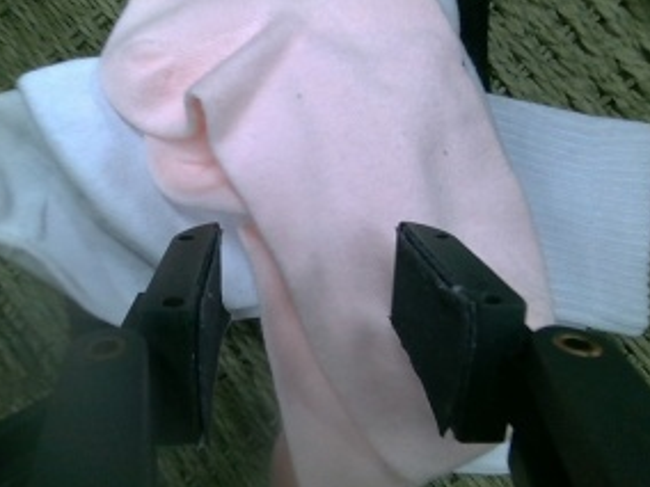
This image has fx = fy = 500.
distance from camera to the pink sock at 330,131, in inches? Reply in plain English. Looking through the camera, the pink sock at 330,131 is about 5.2 in away.
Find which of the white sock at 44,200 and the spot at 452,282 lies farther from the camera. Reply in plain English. Of the white sock at 44,200 and the spot at 452,282, the camera is farther from the white sock at 44,200.
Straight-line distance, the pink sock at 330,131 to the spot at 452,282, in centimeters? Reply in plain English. The straight-line distance between the pink sock at 330,131 and the spot at 452,282 is 6.5 cm.
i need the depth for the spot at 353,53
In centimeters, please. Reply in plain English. The camera is separated from the spot at 353,53 by 13.6 cm.
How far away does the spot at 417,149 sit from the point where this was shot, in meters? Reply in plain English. In this image, the depth of the spot at 417,149 is roughly 0.128 m.
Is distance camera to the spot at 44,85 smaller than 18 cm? Yes
